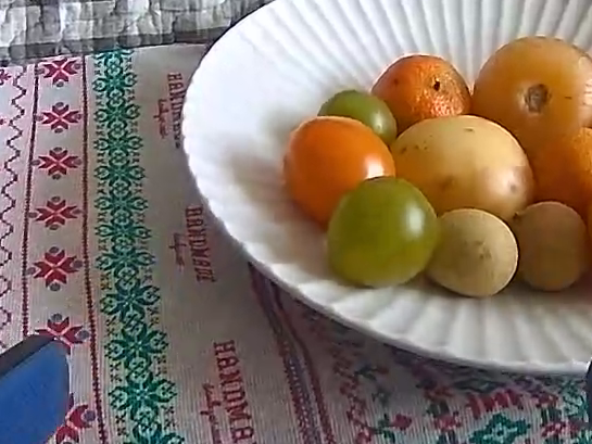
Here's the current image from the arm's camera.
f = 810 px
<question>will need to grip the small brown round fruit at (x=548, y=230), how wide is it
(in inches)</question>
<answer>0.8</answer>
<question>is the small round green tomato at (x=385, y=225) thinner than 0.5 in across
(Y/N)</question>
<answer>N</answer>
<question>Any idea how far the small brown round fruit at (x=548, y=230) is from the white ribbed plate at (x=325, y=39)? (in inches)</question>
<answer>5.2</answer>
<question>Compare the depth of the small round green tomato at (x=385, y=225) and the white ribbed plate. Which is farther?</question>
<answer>white ribbed plate</answer>
